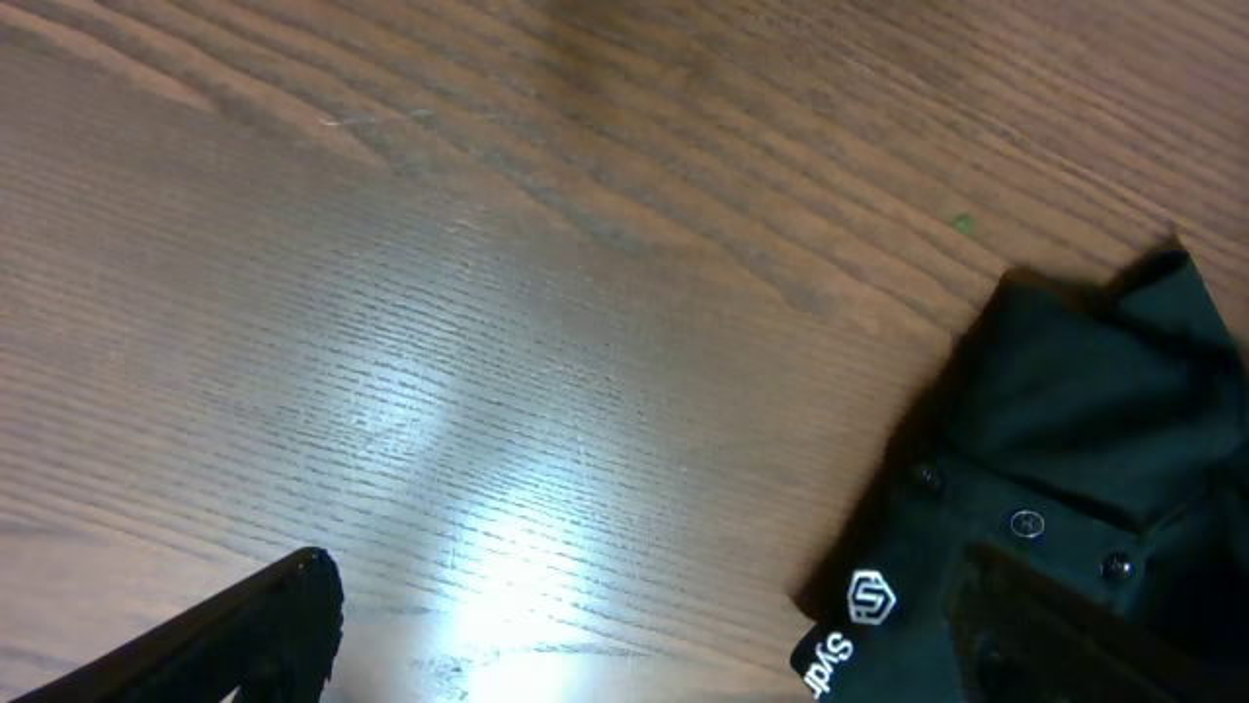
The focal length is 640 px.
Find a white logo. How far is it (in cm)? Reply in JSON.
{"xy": [869, 596], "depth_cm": 26.9}
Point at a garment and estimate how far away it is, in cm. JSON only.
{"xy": [1078, 469], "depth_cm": 26.0}
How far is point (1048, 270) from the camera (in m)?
0.271
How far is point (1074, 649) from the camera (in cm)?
6.8
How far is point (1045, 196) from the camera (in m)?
0.261
